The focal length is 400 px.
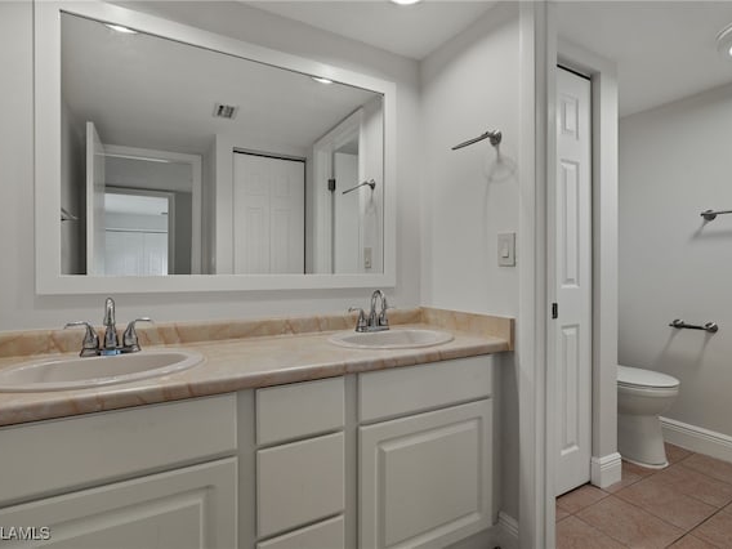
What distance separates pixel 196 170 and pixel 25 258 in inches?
25.0

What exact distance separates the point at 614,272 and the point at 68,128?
7.99 ft

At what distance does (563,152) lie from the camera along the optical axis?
1911 millimetres

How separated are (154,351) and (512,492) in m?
1.43

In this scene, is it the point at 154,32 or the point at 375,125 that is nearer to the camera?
the point at 154,32

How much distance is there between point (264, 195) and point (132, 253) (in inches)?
21.9

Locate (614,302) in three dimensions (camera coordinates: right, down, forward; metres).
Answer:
(1.29, 0.14, 2.05)

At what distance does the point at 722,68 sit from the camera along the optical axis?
6.93 ft

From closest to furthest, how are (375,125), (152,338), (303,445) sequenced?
(303,445)
(152,338)
(375,125)

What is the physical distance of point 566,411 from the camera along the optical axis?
1.90 meters

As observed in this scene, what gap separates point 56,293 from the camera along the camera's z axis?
1342mm

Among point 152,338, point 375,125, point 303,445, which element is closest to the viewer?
point 303,445

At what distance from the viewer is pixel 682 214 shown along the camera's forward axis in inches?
97.8

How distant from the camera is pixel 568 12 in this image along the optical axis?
168 cm

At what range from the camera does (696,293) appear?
240 cm

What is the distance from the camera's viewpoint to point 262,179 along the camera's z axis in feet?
5.70

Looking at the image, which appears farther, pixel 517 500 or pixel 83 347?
pixel 517 500

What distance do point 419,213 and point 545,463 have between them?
125cm

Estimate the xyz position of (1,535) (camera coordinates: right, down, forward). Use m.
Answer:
(-0.75, 0.54, 0.85)

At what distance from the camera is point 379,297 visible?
1.93m

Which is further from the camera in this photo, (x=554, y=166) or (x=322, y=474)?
(x=554, y=166)

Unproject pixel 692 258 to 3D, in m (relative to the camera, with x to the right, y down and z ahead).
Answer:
(2.01, -0.10, 2.42)

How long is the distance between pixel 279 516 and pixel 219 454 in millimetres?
254
